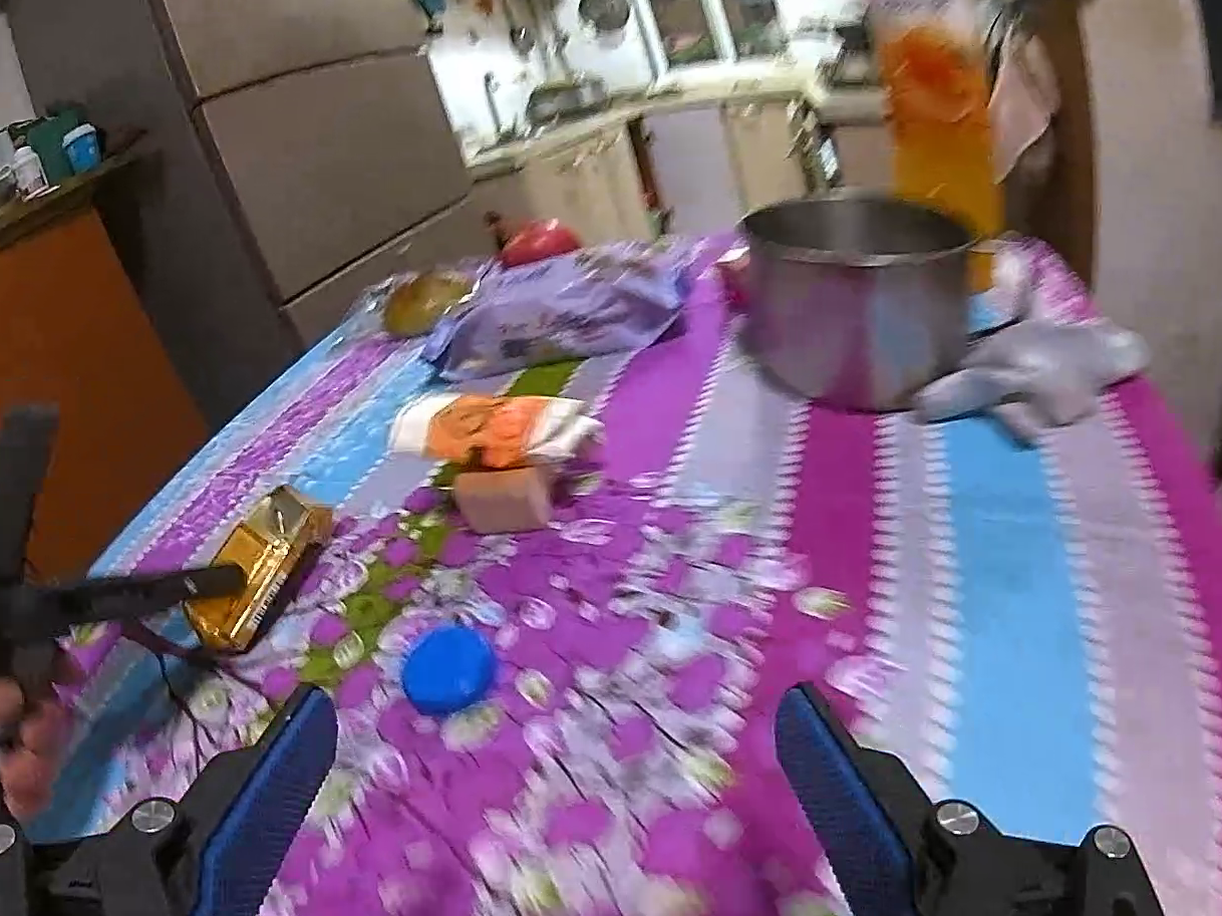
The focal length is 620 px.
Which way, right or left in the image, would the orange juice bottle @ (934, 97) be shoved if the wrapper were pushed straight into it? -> right
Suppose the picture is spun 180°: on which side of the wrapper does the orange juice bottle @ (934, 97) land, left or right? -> left
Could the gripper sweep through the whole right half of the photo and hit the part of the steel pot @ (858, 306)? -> yes
